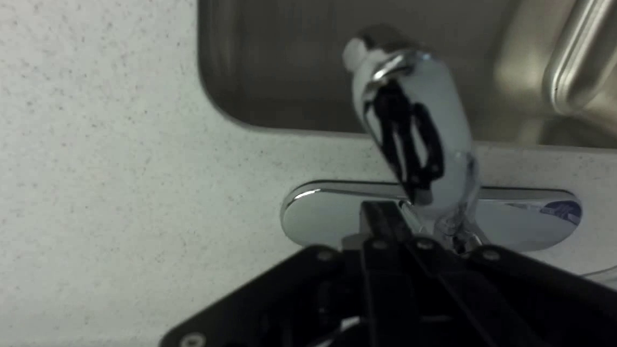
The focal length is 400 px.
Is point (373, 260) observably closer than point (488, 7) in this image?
Yes

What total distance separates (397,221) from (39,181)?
0.764ft

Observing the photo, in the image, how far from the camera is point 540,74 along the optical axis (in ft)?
1.401

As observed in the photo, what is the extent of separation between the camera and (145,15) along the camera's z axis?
0.691ft

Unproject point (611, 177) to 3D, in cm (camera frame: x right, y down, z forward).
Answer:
(24.7, 0.4, 32.8)

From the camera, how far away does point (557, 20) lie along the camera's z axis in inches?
15.88

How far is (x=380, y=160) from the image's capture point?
11.45 inches

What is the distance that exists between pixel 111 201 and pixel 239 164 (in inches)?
3.63

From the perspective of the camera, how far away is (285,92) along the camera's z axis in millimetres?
390

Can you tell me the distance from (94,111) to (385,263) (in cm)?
20.1

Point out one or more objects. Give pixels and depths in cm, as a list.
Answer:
- rectangular stainless-steel sink (291, 62): 38.3 cm

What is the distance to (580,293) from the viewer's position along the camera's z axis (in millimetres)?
103

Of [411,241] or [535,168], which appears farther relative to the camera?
[535,168]

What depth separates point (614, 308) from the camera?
9.7 centimetres

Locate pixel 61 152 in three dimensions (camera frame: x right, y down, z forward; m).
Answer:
(-0.154, -0.013, 0.246)

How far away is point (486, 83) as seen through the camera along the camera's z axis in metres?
0.424

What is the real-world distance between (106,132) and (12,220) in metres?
0.098

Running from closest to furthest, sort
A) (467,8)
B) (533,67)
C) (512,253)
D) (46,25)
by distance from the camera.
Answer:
(512,253)
(46,25)
(467,8)
(533,67)
